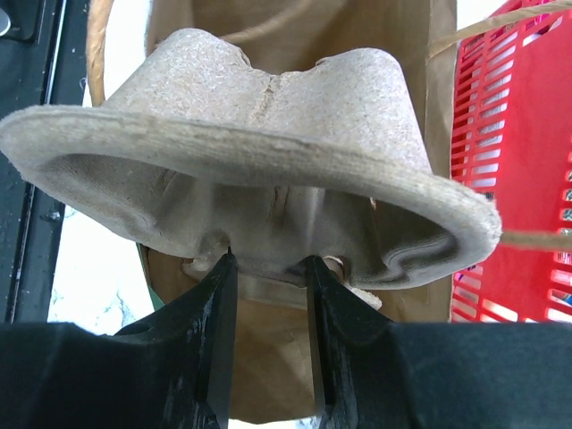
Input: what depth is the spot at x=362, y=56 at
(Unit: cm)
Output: The z-distance from the camera to the spot at x=362, y=56 is 7.8 centimeters.
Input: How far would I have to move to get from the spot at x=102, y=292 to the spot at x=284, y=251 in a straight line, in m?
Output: The distance separating the spot at x=102, y=292 and the spot at x=284, y=251 is roughly 0.310 meters.
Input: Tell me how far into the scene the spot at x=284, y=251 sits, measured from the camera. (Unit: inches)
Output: The camera is separated from the spot at x=284, y=251 by 5.5 inches.
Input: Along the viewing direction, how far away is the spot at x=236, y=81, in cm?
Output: The range from the camera to the spot at x=236, y=81 is 8.0 centimeters.
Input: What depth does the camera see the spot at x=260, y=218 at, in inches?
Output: From the viewpoint of this photo, the spot at x=260, y=218 is 5.4 inches away.
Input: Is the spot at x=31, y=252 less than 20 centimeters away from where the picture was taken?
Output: nope
